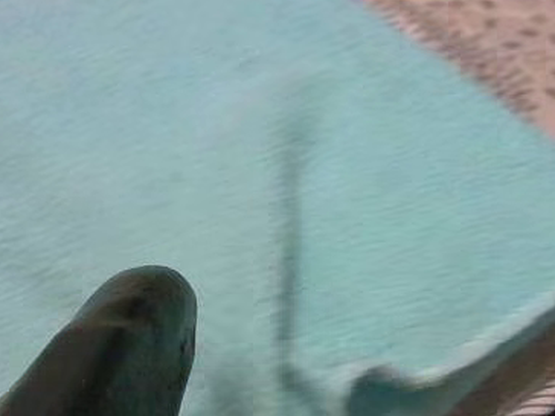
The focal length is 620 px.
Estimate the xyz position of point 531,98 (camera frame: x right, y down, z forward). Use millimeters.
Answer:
(100, -44, 238)

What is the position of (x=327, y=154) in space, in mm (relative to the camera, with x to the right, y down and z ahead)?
(16, -16, 194)

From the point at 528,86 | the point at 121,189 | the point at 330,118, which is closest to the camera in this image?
the point at 121,189

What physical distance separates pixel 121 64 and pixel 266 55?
1.97 inches

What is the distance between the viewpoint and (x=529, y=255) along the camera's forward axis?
16.8 cm

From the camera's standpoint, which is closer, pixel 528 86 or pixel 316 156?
pixel 316 156

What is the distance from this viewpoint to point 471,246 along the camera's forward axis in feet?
0.56

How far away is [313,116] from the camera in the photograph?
0.21 meters

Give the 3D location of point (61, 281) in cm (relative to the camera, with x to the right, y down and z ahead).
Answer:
(-5.2, 1.8, 15.7)

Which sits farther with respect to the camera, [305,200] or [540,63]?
[540,63]

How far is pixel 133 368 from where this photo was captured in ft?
0.25

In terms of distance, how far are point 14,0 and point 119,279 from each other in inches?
7.47

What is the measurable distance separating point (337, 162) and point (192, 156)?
0.04 m

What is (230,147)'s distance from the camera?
19.4cm

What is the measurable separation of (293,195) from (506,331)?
71 mm

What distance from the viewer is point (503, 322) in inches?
6.11

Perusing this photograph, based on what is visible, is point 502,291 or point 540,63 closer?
point 502,291

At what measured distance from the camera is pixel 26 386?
0.07 m

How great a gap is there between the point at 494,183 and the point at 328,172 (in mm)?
52

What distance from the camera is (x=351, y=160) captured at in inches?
7.60

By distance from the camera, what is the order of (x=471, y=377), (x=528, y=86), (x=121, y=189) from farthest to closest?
(x=528, y=86) → (x=121, y=189) → (x=471, y=377)

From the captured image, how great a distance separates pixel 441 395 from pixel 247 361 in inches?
2.00

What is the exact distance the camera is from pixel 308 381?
0.465ft
